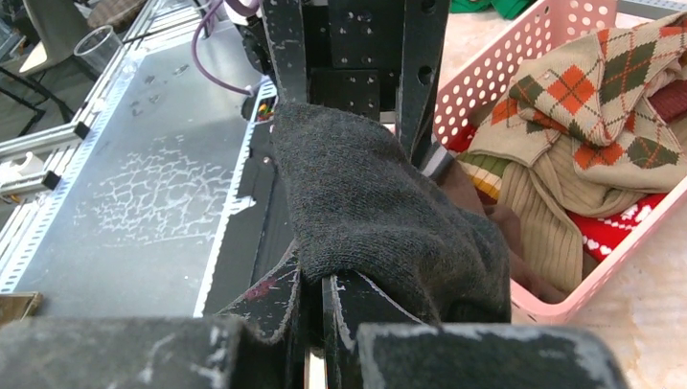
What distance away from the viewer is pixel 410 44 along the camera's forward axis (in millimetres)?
199

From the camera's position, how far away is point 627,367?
0.981ft

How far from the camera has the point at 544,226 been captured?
0.347 meters

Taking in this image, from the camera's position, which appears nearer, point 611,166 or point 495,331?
point 495,331

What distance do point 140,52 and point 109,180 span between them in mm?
394

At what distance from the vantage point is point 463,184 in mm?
383

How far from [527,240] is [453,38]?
33.1 cm

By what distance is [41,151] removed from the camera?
30.98 inches

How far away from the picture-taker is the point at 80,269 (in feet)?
1.822

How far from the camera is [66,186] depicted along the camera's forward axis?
2.264ft

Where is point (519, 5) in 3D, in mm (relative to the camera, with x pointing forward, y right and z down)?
(531, 227, -244)

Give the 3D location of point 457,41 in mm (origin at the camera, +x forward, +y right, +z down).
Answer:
(557, 153, -206)

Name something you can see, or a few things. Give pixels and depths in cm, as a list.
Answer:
- black sock [374, 199]: 11.8 cm
- argyle sock [594, 94]: 34.1 cm

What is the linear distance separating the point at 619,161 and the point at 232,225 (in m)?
0.398

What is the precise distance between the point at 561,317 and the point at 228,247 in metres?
0.351

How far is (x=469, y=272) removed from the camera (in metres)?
0.132

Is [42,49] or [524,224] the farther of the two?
[42,49]

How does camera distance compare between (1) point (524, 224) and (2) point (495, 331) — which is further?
(1) point (524, 224)
